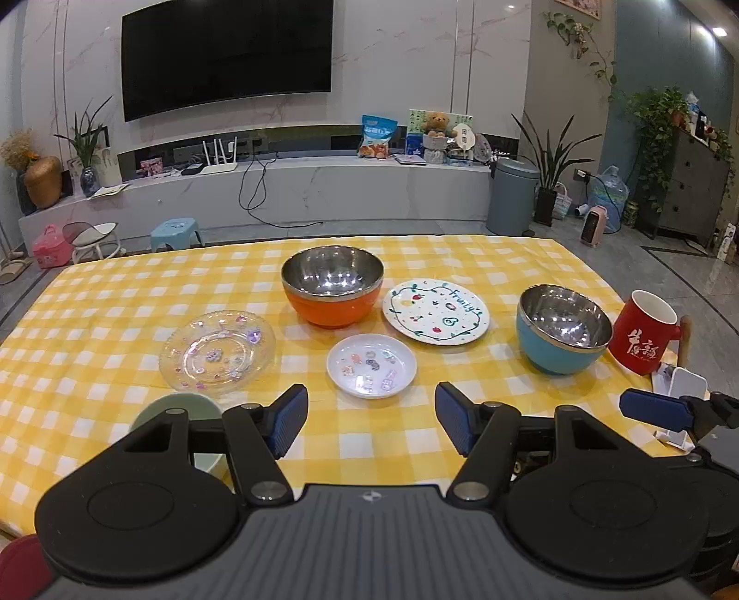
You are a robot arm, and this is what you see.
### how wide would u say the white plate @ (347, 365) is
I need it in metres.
Around 0.096 metres, I'd say.

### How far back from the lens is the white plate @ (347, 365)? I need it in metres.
Somewhere near 0.373 metres.

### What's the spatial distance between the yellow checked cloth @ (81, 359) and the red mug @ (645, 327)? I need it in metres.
About 0.750 metres apart.

